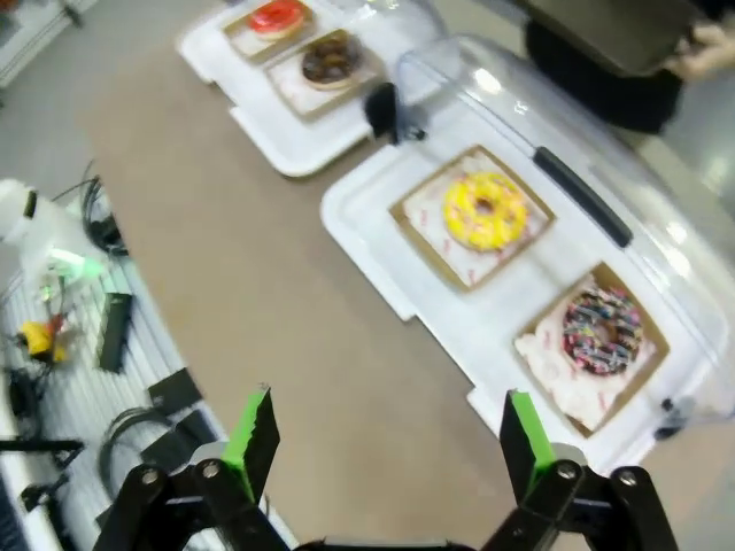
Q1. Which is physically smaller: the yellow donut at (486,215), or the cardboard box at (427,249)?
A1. yellow donut

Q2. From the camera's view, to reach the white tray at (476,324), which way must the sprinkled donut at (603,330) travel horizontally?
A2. left

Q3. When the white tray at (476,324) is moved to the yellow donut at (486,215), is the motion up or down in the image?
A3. up

